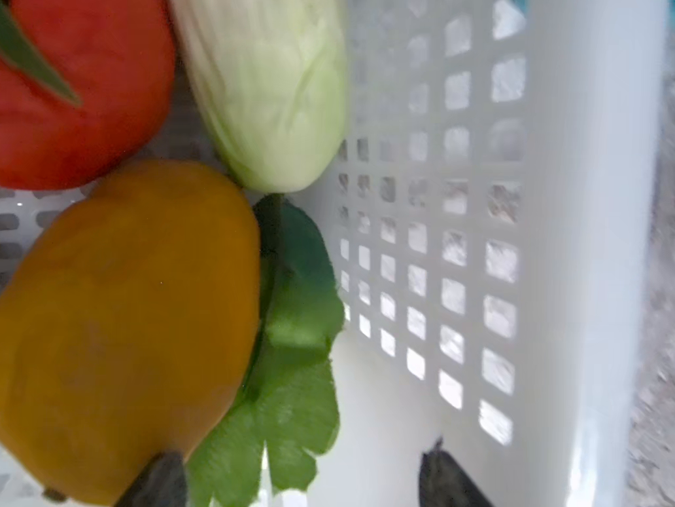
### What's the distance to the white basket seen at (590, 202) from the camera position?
approx. 0.077 metres

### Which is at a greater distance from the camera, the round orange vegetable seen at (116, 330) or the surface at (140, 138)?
the surface at (140, 138)

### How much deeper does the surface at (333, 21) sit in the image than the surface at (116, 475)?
approx. 0.022 metres

